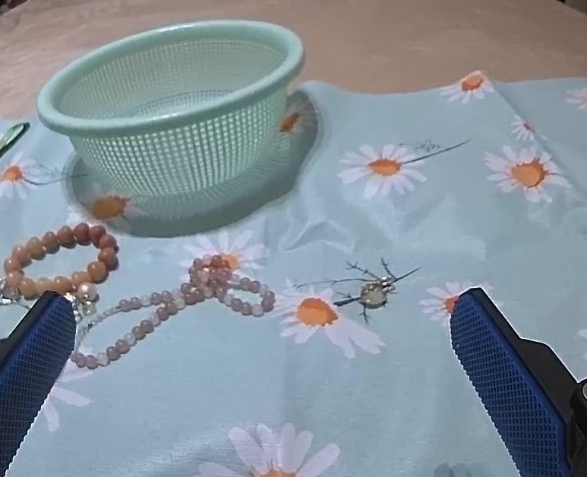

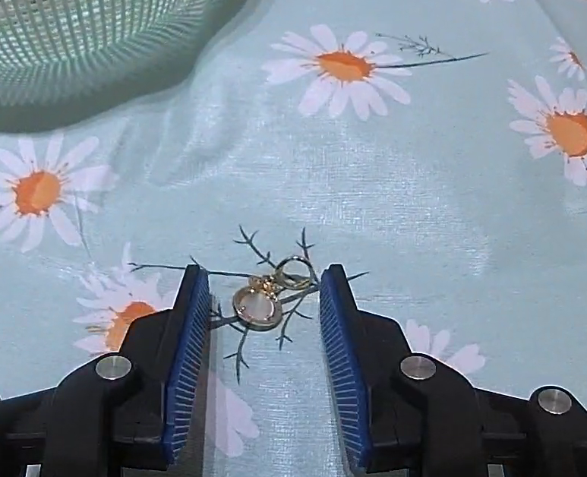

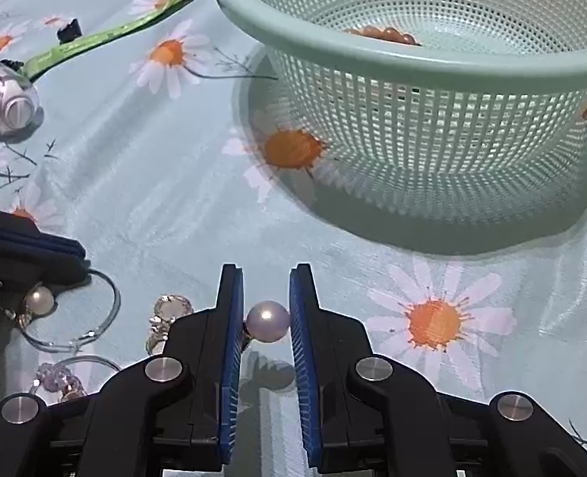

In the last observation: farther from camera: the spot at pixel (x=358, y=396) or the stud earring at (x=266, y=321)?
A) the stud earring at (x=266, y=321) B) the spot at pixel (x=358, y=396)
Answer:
A) the stud earring at (x=266, y=321)
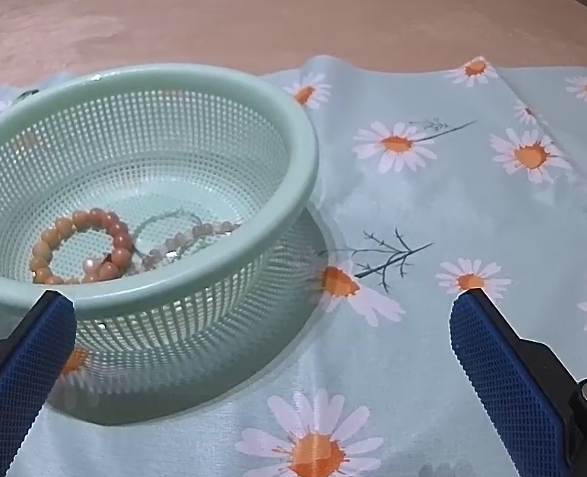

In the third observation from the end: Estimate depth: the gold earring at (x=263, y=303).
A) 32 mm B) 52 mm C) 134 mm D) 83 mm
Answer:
C) 134 mm
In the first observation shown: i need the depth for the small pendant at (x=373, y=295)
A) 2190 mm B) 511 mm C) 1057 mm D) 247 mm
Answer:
D) 247 mm
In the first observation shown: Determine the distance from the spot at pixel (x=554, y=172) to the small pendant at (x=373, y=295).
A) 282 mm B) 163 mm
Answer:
B) 163 mm
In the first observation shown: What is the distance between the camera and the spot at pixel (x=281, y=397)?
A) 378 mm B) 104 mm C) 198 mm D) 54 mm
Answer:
C) 198 mm
